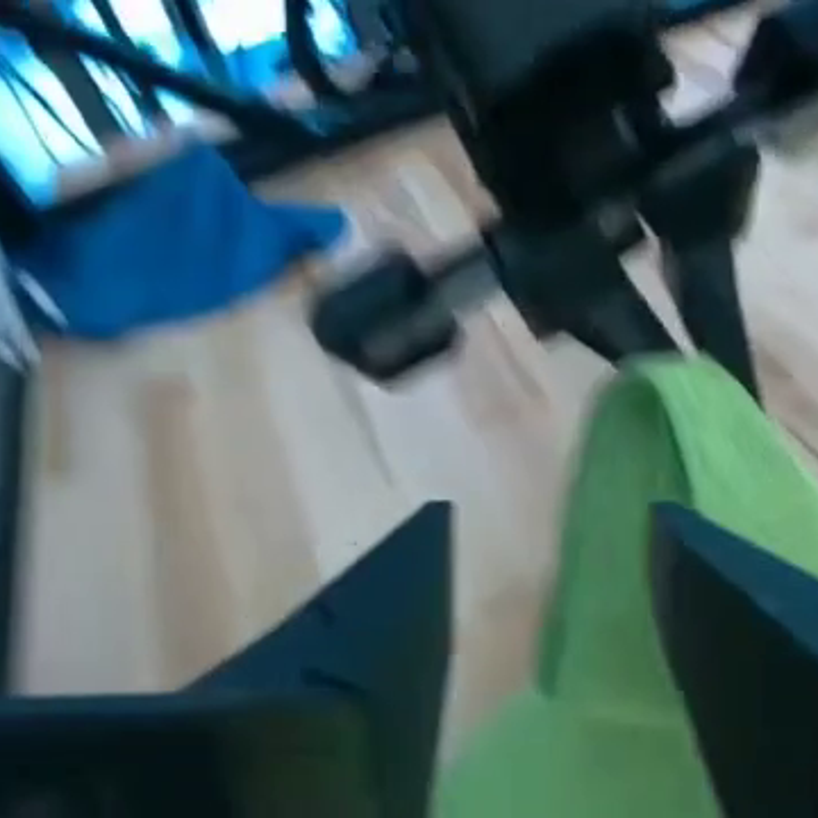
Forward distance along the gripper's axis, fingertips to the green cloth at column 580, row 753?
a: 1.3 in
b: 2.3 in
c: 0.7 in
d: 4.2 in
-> d
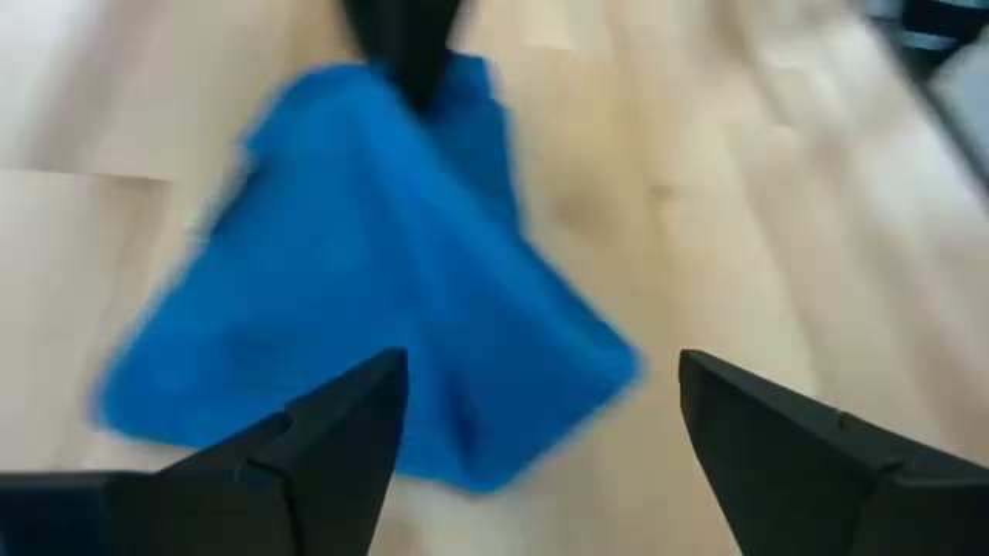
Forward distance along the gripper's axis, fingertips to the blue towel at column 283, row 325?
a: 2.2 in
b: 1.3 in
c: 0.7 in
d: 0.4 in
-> b
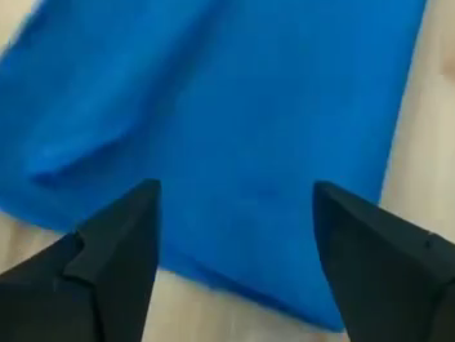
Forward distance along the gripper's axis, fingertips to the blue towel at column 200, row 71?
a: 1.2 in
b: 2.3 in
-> b
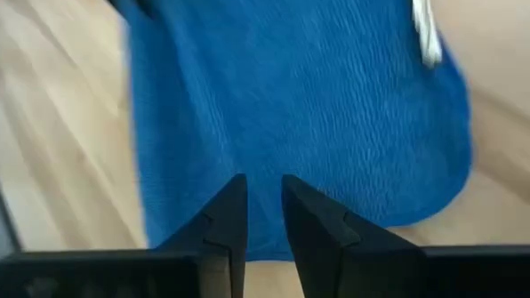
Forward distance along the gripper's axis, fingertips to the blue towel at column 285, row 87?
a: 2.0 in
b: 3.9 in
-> a
